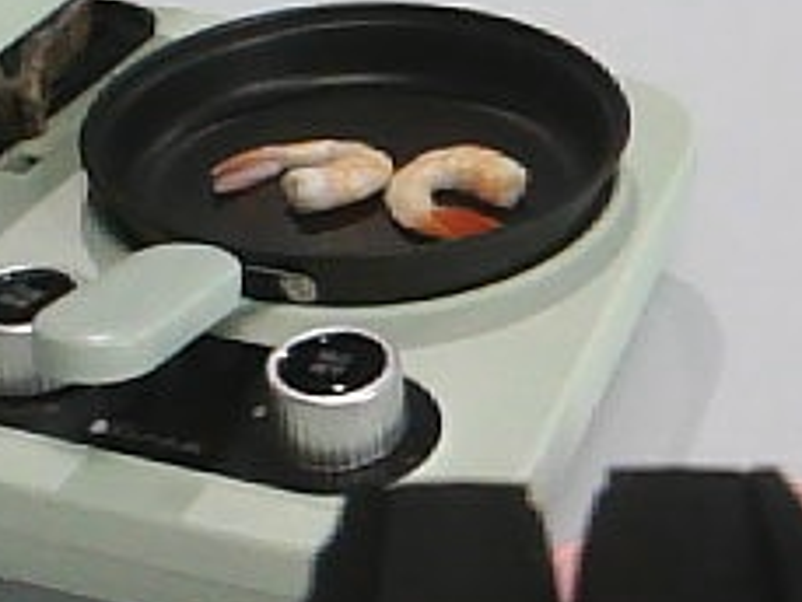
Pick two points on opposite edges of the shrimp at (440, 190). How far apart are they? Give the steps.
True size ≈ 4.0 cm
Edges: (386, 190), (523, 190)
Size in the image = 523 − 386 = 137 px
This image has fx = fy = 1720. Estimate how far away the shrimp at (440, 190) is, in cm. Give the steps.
Distance = focal length × true size / size in the image = 1720 × 4.0 / 137 = 50.2 cm
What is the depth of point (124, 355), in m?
0.38
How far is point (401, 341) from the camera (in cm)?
44.9
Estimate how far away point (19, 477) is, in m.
0.40
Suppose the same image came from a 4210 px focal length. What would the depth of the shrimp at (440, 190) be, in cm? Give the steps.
Distance = focal length × true size / size in the image = 4210 × 4.0 / 137 = 122.9 cm
